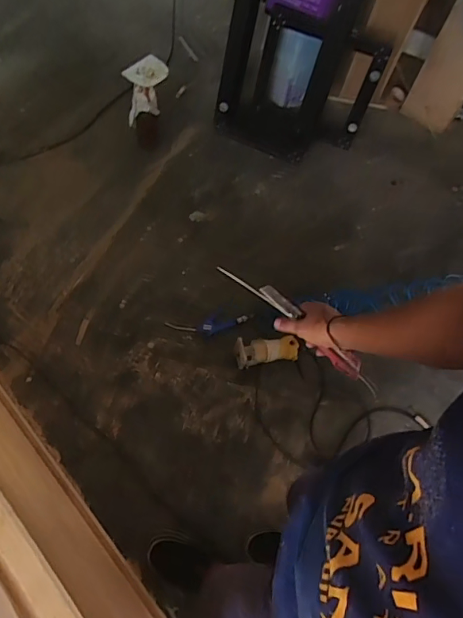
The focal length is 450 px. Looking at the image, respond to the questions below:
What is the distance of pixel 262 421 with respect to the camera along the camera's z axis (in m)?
1.363

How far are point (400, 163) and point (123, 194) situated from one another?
3.763ft

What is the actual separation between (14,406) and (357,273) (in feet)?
4.177

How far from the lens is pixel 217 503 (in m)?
1.253

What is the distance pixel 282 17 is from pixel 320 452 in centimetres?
142.5

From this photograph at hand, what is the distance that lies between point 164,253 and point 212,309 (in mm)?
281

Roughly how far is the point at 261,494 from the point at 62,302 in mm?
861

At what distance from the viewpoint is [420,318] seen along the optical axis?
49.1 centimetres

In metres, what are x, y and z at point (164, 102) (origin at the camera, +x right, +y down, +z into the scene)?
(-0.273, -0.832, 1.845)

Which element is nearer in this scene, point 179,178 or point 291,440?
point 291,440

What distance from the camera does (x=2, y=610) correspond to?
0.555 m

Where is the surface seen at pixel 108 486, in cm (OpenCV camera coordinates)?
(-34.8, 50.1, 124.3)

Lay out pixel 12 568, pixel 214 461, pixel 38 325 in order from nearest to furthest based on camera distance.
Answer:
pixel 12 568 → pixel 214 461 → pixel 38 325

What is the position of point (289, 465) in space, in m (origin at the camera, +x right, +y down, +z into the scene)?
(0.170, 0.460, 1.326)

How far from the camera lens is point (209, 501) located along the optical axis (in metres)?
1.255

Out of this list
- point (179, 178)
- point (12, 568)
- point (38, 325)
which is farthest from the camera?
point (179, 178)

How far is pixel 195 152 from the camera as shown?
173.1 centimetres

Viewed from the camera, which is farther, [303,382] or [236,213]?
[236,213]

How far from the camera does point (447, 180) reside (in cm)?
191.1

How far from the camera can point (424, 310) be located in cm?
49.0

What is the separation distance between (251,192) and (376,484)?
1491mm

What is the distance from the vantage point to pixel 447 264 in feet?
5.845

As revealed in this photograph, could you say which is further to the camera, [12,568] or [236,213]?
[236,213]
